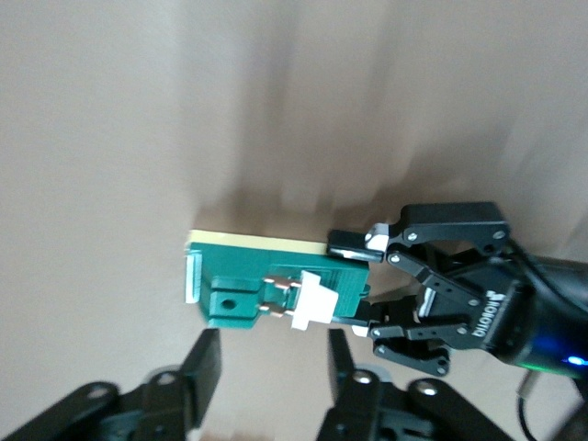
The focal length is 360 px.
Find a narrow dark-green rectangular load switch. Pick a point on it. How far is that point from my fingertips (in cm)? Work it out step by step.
Where the fingertips would meet: at (272, 351), depth: about 16.4 cm
Narrow dark-green rectangular load switch: at (242, 277), depth: about 20.5 cm
Ahead = object depth - fingertip depth = 20.5 - 16.4 = 4.1 cm
Right of the fingertips: about -2.0 cm
Down from the fingertips: about -2.8 cm
Straight-line distance = sqrt(ahead^2 + right^2 + down^2) = sqrt(4.1^2 + (-2.0)^2 + (-2.8)^2) = 5.4 cm
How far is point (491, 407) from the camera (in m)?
0.371
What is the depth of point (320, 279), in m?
0.228
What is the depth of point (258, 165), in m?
0.217
